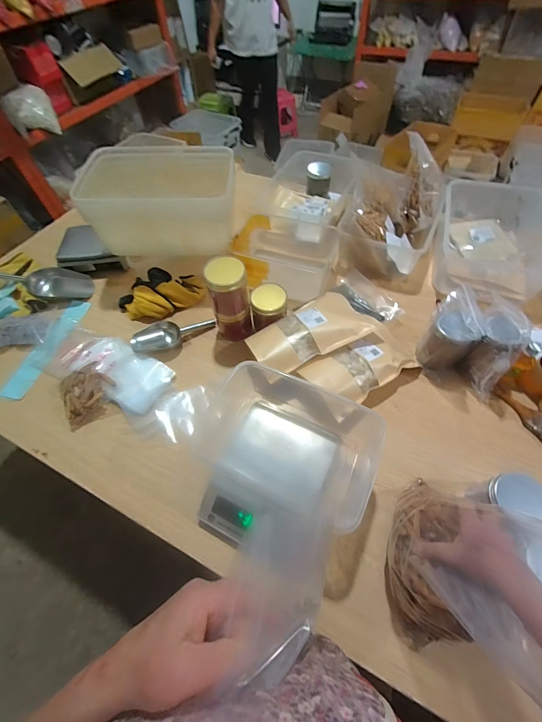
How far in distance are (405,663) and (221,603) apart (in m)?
0.42

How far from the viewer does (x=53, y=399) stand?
70.4 cm

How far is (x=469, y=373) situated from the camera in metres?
0.67

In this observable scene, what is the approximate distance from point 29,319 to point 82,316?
0.427 feet

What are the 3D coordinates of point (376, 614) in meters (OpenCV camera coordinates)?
(0.171, 0.411, 0.489)

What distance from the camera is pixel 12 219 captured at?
1.35 meters

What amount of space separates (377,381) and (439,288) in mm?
409

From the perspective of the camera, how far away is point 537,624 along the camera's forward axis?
303 mm

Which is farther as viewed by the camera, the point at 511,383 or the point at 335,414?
the point at 511,383

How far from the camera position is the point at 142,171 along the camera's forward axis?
78.1 cm

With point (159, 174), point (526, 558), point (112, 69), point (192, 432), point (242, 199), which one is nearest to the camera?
point (526, 558)

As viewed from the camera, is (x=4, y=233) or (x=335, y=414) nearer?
(x=335, y=414)

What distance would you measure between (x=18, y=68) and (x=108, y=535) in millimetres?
2230

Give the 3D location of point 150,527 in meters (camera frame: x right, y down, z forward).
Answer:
(-0.227, 0.314, 0.568)

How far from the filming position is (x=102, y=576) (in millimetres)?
1167

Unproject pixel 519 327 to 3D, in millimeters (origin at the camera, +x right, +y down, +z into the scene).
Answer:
(476, -65, 578)

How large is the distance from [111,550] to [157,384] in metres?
0.94

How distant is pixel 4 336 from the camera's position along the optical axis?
780mm

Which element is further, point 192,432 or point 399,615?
point 192,432

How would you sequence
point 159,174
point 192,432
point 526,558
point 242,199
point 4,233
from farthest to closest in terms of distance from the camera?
point 4,233 > point 242,199 > point 159,174 > point 192,432 > point 526,558

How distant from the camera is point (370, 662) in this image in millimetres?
460

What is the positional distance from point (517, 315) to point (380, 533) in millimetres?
492

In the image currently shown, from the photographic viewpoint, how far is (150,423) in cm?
66.9
